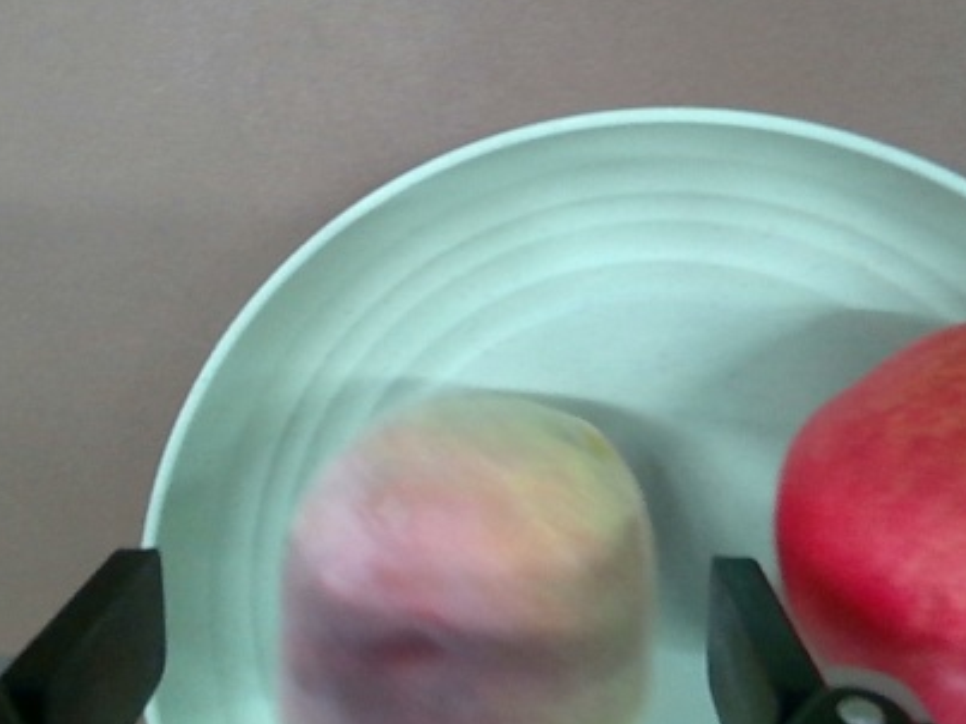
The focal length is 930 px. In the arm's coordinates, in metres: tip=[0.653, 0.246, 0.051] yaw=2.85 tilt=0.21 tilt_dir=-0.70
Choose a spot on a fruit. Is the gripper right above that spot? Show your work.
Fruit: pixel (468, 617)
Spot straight below the gripper: (443, 576)
Gap right in the picture: about 0.006 m
Gap up in the picture: about -0.003 m
Picture right, in the arm's axes = (cos(yaw), sin(yaw)) = (cos(2.85), sin(2.85)) = (-0.958, 0.287)
Picture up, in the arm's axes = (-sin(yaw), cos(yaw)) = (-0.287, -0.958)
Move = gap right * picture right + gap up * picture up = 0.006 * (-0.958, 0.287) + (-0.003) * (-0.287, -0.958) = (-0.005, 0.005) m
Goal = tip + move = (0.653, 0.246) + (-0.005, 0.005) = (0.648, 0.251) m
Length of the move = sqrt((-0.005)^2 + 0.005^2) = 0.007 m
Lined up (within 0.02 m)? 0.007 < 0.02, so yes
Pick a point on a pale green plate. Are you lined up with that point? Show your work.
Pale green plate: pixel (672, 272)
Spot straight below the gripper: (443, 576)
Gap right in the picture: about 0.039 m
Gap up in the picture: about 0.051 m
Picture right, in the arm's axes = (cos(yaw), sin(yaw)) = (cos(2.85), sin(2.85)) = (-0.958, 0.287)
Picture up, in the arm's axes = (-sin(yaw), cos(yaw)) = (-0.287, -0.958)
Move = gap right * picture right + gap up * picture up = 0.039 * (-0.958, 0.287) + 0.051 * (-0.287, -0.958) = (-0.052, -0.038) m
Goal = tip + move = (0.653, 0.246) + (-0.052, -0.038) = (0.601, 0.208) m
Length of the move = sqrt((-0.052)^2 + (-0.038)^2) = 0.064 m
Lined up (within 0.02 m)? 0.064 >= 0.02, so no
